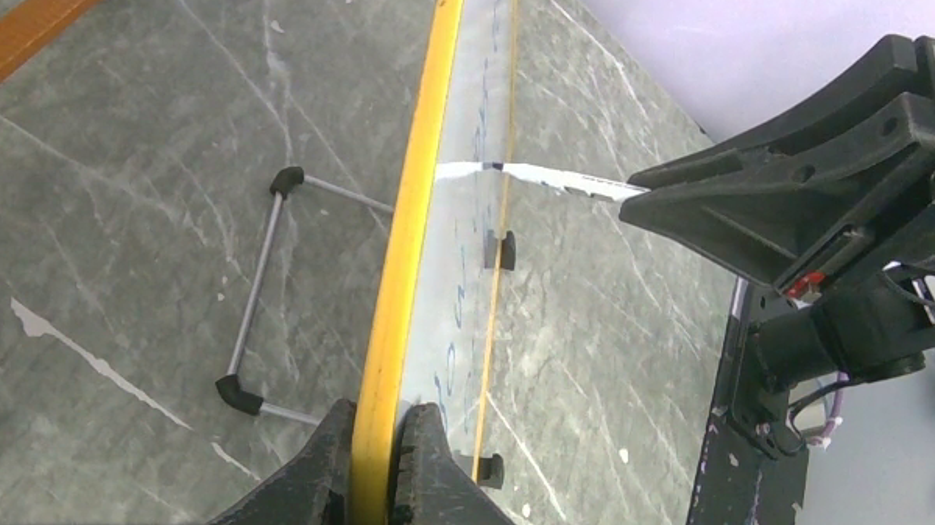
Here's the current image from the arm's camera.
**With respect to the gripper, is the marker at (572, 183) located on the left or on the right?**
Right

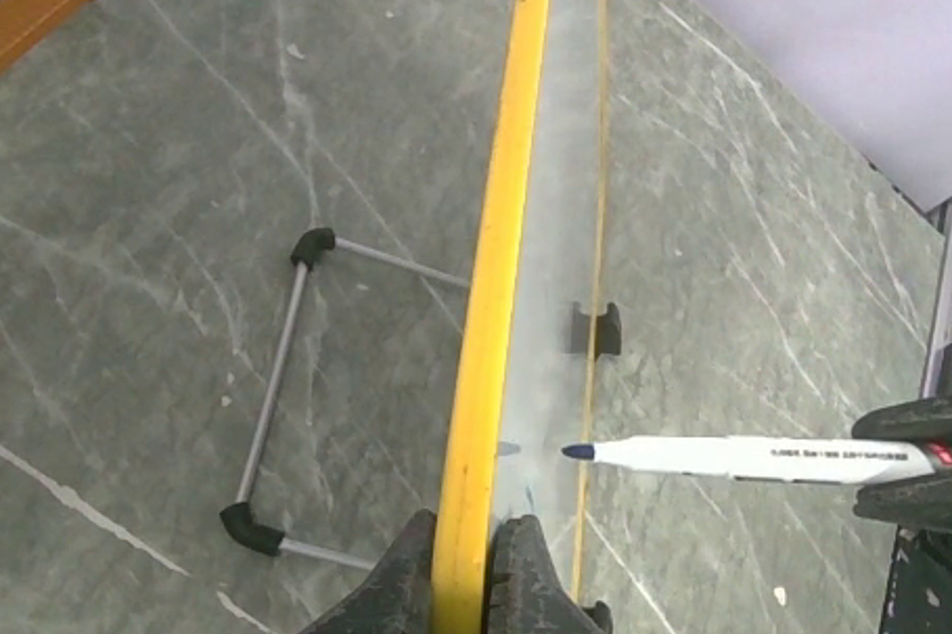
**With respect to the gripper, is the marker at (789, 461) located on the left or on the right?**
Right

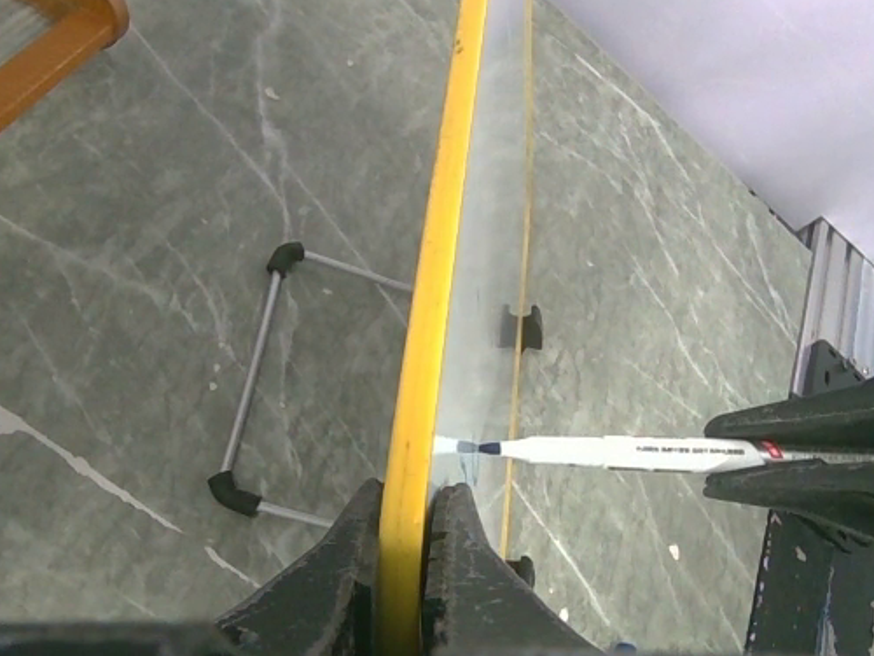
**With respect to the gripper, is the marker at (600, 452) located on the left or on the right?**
Right

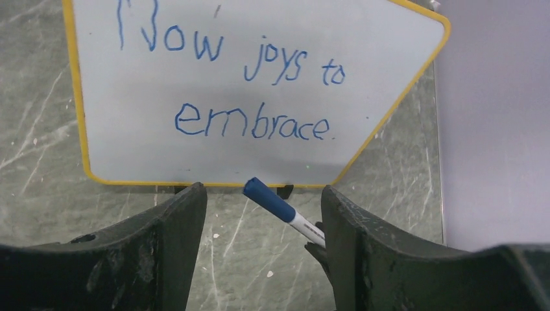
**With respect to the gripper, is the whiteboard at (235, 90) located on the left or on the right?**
Left

